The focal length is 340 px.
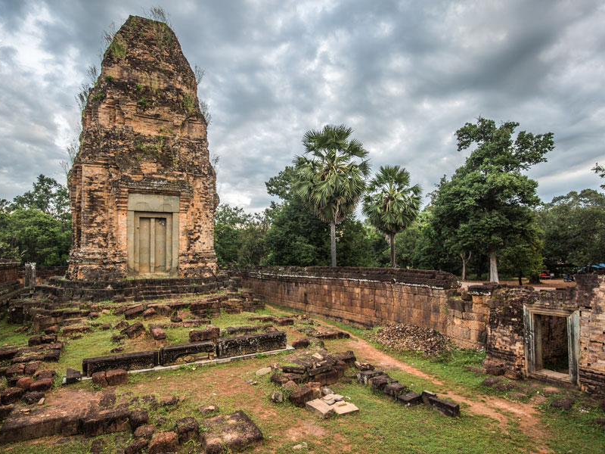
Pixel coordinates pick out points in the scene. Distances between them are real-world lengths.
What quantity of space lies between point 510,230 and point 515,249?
1092mm

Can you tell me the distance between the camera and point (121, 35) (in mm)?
13573

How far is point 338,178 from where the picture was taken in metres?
17.6

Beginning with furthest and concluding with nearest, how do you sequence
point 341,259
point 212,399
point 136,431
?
point 341,259, point 212,399, point 136,431

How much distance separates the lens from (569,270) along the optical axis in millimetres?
30641

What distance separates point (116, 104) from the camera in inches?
515

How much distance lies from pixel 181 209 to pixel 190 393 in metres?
9.77

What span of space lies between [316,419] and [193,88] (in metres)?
14.6

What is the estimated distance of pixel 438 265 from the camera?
1116 inches

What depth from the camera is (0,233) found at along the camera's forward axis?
24067mm

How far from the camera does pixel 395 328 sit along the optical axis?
1034cm

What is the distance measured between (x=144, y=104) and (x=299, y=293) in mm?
10565

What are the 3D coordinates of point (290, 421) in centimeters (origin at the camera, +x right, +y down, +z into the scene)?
(-19, 278, 488)

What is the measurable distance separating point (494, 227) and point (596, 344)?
14.6 m

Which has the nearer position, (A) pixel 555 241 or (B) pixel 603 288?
(B) pixel 603 288

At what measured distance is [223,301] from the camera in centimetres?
1212

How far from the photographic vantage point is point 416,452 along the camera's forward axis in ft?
14.2

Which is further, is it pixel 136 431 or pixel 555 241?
pixel 555 241

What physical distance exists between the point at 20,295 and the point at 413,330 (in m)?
15.5

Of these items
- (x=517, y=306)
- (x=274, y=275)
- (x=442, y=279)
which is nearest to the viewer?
(x=517, y=306)

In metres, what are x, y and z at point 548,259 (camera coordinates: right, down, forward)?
(19.69, 2.65, 29.07)

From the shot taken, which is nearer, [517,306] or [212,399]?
[212,399]

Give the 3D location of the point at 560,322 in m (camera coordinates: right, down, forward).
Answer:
(6.04, 2.25, 8.52)
